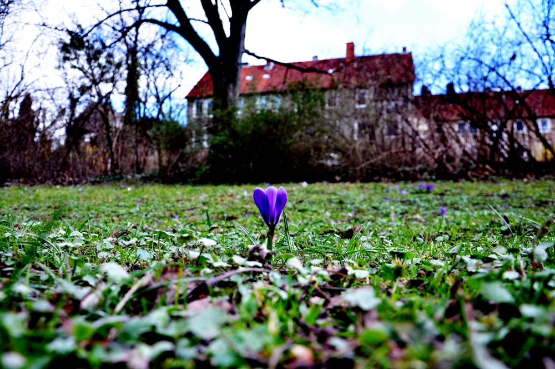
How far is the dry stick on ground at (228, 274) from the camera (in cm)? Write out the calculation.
Opposite edges: (186, 299), (268, 268)
Real size ≈ 6.9 cm
Apparent size = √((268 − 186)² + (299 − 268)²) = 88 px
Focal length ≈ 440 px
Depth = focal length × real size / apparent size = 440 × 6.9 / 88 = 34.5 cm
